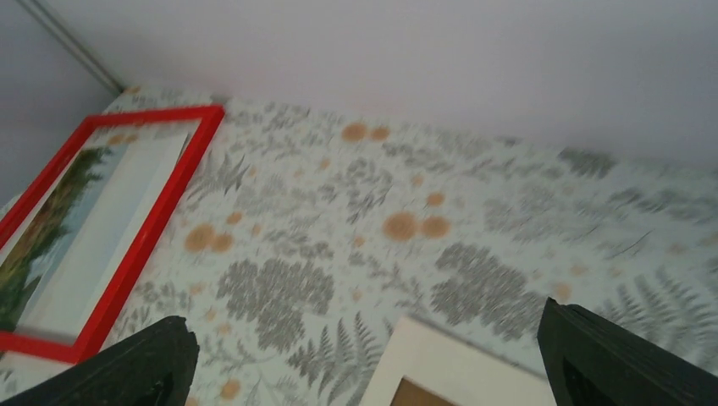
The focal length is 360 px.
the surface at (326, 244) camera depth: 44 cm
the surface at (443, 231) camera depth: 41 cm
the surface at (148, 88) camera depth: 78 cm
